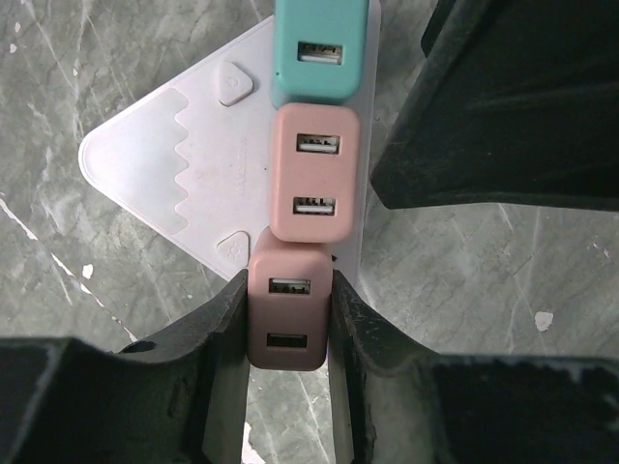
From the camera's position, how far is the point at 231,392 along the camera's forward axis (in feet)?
0.351

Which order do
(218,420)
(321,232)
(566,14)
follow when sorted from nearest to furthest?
(566,14)
(218,420)
(321,232)

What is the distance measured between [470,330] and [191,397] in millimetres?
163

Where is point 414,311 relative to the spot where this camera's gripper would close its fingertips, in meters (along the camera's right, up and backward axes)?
(0.053, -0.021, -0.045)

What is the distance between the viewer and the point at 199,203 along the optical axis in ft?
0.498

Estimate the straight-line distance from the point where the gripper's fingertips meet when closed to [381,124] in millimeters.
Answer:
85

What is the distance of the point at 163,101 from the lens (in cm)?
14.3

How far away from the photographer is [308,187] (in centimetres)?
10.9

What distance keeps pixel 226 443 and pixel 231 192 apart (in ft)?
0.294

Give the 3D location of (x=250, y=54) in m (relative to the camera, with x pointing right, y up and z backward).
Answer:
(-0.021, 0.067, -0.141)

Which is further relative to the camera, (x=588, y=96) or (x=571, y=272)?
(x=571, y=272)

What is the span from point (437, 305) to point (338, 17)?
0.144 meters

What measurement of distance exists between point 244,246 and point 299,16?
0.091m

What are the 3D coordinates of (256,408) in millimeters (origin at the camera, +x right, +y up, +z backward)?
(-29, -98, -212)

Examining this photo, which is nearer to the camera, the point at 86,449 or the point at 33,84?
the point at 86,449

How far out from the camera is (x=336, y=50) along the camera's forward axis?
104mm

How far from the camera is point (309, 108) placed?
0.105 meters

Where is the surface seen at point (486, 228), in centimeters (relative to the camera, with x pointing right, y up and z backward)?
(8.7, 0.3, -18.4)

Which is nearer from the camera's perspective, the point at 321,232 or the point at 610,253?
the point at 321,232

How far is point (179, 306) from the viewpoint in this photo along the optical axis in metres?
0.207

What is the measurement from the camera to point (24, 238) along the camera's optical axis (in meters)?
0.210

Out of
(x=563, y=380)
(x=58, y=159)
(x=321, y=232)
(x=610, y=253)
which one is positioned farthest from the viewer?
(x=58, y=159)

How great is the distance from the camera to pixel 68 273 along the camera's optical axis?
211mm

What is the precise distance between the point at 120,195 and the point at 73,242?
0.274ft

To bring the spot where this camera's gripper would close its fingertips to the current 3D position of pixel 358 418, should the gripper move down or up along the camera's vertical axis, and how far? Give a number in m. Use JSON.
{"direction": "down", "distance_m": 0.018}

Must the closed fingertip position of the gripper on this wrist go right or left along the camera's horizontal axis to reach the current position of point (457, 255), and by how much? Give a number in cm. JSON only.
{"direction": "right", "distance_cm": 7.3}

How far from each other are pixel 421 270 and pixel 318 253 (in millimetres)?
95
